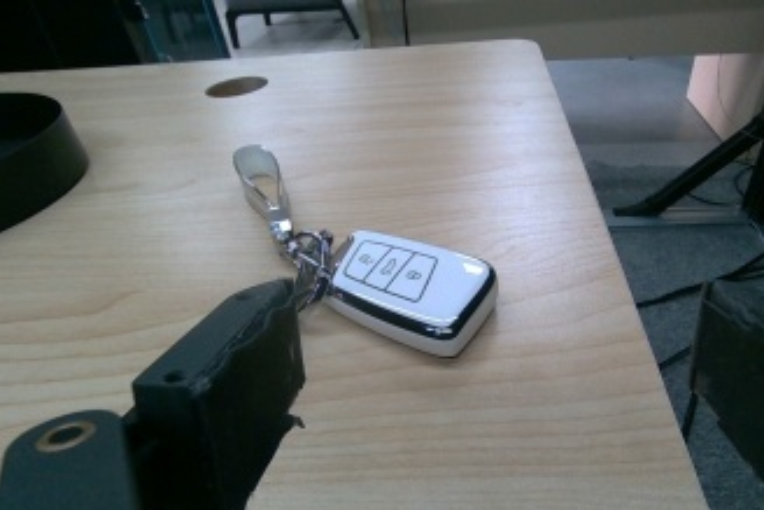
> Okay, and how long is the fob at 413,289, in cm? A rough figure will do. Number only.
6
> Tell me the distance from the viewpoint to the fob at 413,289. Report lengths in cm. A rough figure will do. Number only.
17
